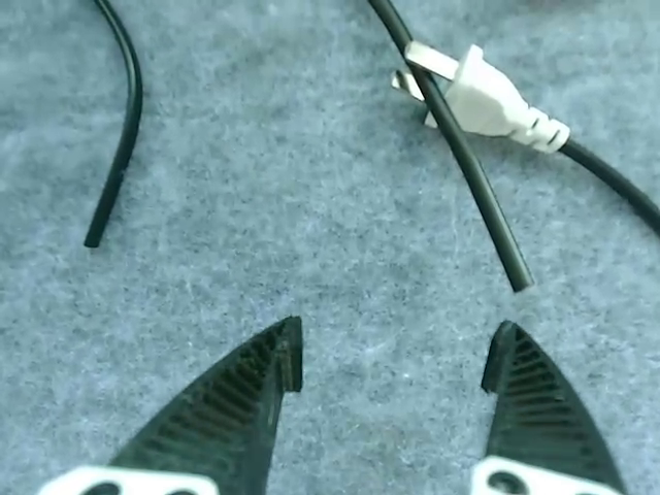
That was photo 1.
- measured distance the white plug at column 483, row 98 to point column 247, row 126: 7.1cm
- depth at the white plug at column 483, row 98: 12.6cm
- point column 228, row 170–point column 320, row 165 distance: 2.9cm
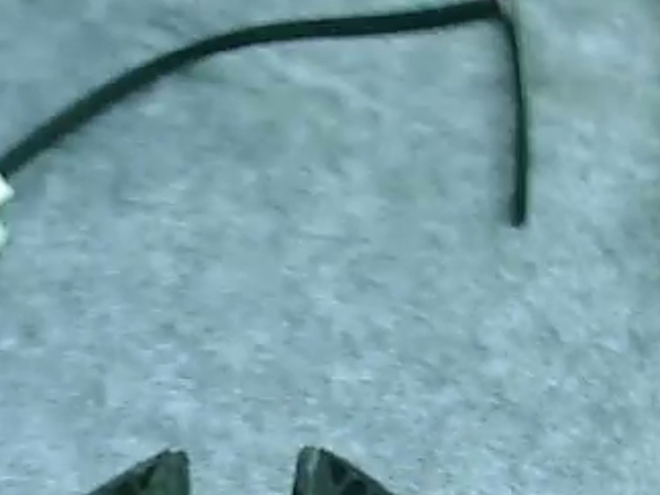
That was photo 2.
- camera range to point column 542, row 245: 22.3cm
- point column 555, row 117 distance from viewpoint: 22.4cm
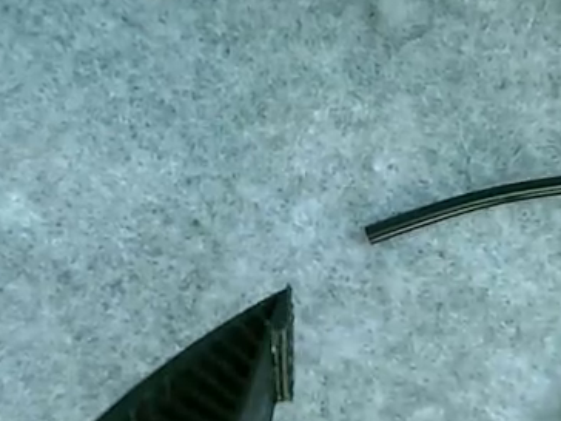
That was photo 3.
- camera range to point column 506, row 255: 14.7cm
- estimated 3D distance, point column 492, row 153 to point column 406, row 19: 3.3cm
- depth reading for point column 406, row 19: 13.5cm
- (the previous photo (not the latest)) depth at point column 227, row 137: 21.9cm
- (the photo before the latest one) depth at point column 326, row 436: 22.0cm
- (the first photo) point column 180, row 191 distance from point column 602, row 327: 13.8cm
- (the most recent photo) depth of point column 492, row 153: 14.2cm
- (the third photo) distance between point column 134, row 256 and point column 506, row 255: 7.8cm
